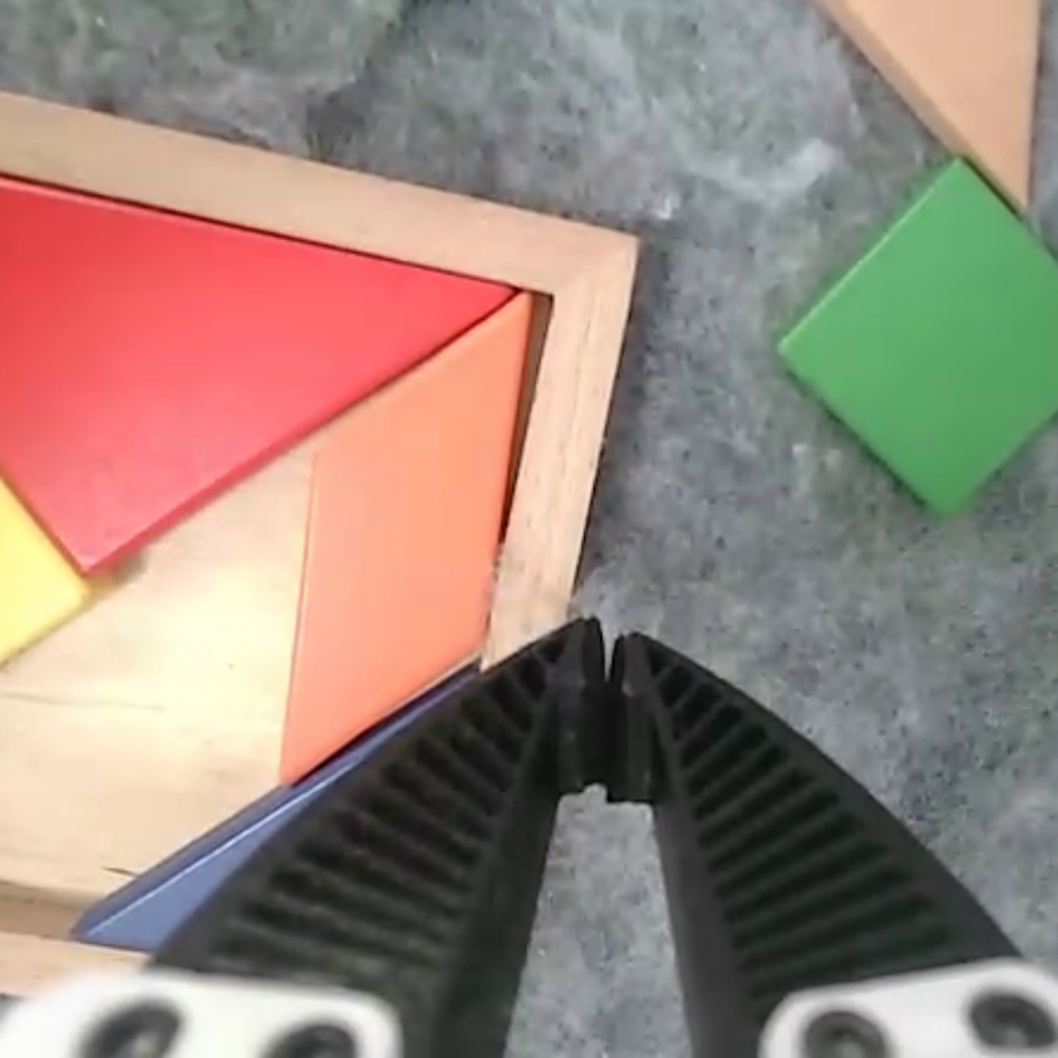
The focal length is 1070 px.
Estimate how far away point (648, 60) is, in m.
0.15
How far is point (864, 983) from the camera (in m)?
0.08
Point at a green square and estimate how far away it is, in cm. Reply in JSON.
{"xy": [952, 335], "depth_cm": 14.9}
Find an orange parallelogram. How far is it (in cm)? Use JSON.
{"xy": [397, 546], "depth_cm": 14.7}
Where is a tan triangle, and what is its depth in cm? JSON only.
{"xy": [931, 27], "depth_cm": 14.2}
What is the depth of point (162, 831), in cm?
15.8
